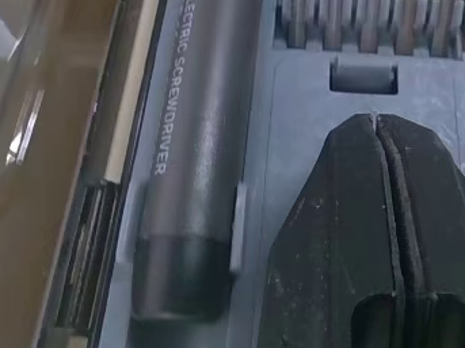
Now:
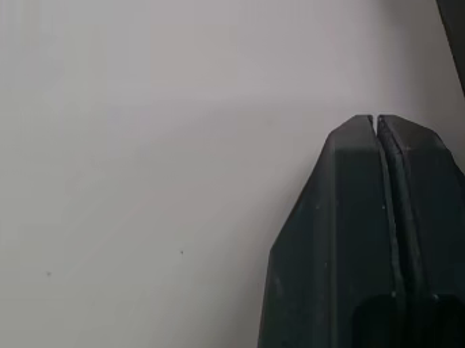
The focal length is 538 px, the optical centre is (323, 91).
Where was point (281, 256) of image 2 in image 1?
on the gripper
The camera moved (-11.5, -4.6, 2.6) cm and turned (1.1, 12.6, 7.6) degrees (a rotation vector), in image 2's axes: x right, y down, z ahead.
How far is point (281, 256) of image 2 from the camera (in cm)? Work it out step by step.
Same point in image 1: it moves with the camera, so can't triangulate
Depth by eye ~ 6.5 cm
